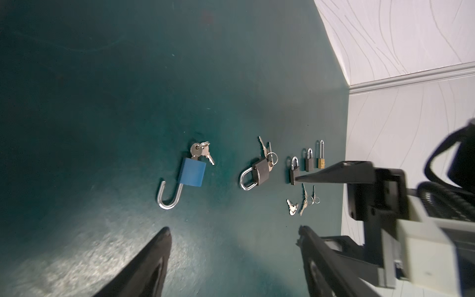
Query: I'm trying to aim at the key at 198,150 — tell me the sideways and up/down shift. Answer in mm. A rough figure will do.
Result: 37 to the left; 0 up
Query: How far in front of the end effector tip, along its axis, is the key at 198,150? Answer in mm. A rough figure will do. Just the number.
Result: 95
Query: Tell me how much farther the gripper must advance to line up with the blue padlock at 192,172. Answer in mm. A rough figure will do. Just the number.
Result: 78
